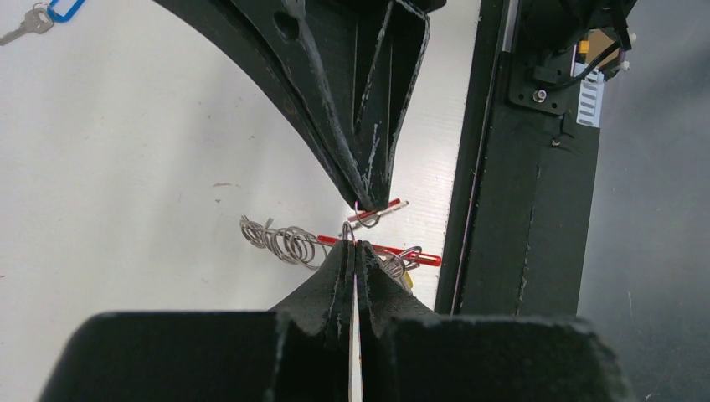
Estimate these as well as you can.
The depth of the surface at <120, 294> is 0.339 m.
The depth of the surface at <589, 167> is 0.404 m.
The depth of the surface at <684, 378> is 0.394 m.
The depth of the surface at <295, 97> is 0.131 m.
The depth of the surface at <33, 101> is 0.349 m.
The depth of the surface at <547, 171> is 0.398 m.
